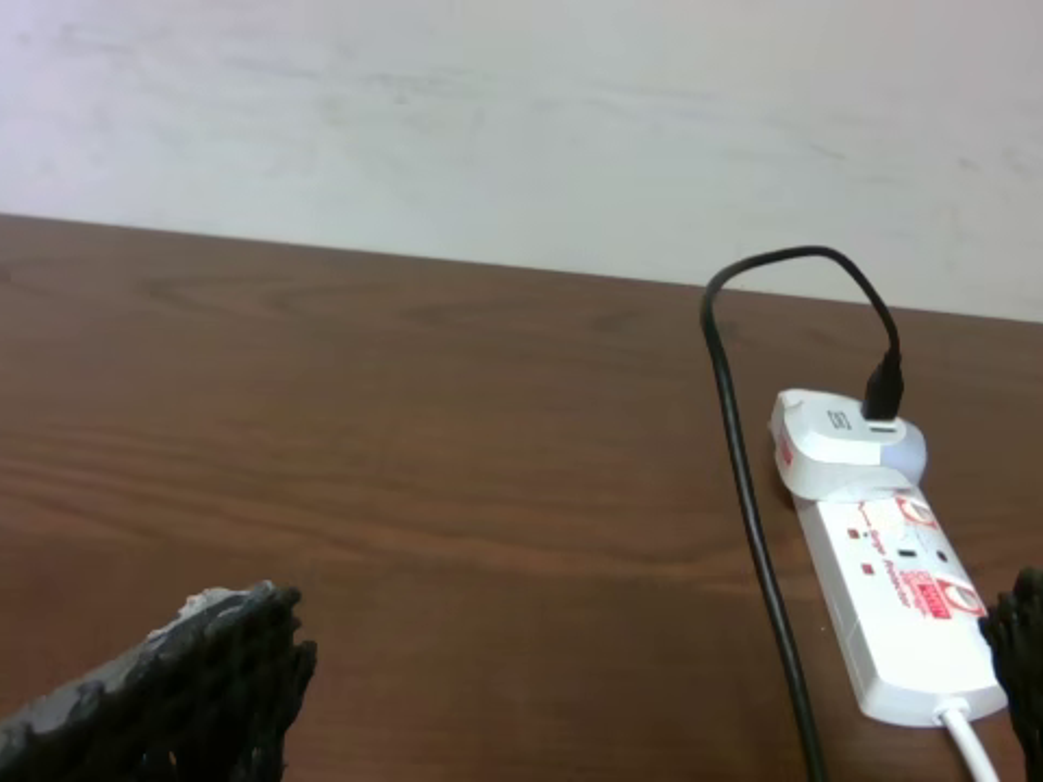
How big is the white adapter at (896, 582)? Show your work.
Real size ~ 15.7 cm
Opposite edges: (833, 396), (943, 721)
Apparent size = sqrt((943 - 833)**2 + (721 - 396)**2) = 343 px
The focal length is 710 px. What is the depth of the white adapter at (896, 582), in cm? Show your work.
Depth = focal length * real size / apparent size = 710 * 15.7 / 343 = 32.5 cm
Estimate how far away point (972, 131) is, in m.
0.566
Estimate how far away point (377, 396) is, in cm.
42.2
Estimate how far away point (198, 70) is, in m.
0.545
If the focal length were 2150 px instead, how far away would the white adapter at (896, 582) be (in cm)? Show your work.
Depth = focal length * real size / apparent size = 2150 * 15.7 / 343 = 98.4 cm
